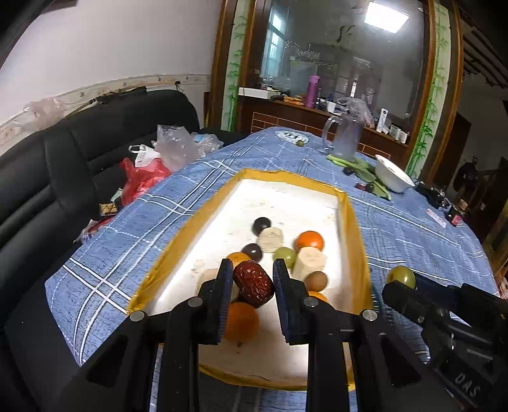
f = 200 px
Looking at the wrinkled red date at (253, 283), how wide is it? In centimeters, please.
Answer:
Maybe 2.1 centimeters.
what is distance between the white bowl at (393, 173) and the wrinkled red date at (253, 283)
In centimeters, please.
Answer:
About 50.0 centimeters.
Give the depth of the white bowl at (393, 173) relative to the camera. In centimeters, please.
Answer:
The white bowl at (393, 173) sits about 41.1 centimeters away.
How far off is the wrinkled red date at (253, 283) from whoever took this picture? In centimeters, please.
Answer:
It's 11.1 centimeters away.
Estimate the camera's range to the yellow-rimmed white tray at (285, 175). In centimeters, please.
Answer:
Roughly 32.5 centimeters.
